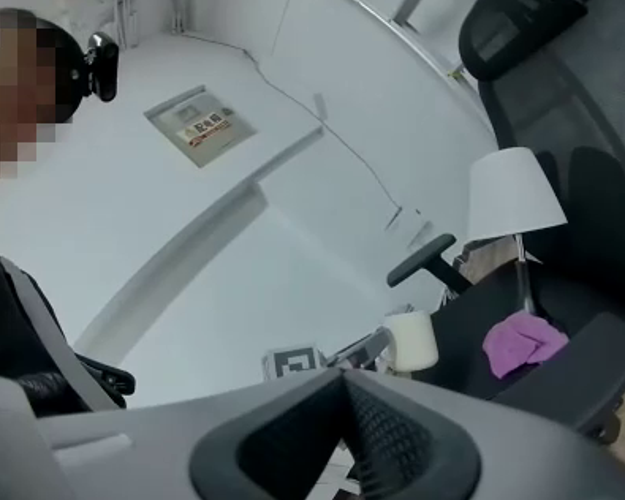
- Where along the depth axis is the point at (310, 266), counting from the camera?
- approximately 1.34 m
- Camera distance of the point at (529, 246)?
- approximately 0.50 m
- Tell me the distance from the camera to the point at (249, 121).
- approximately 1.37 m
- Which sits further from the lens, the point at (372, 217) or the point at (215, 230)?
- the point at (372, 217)
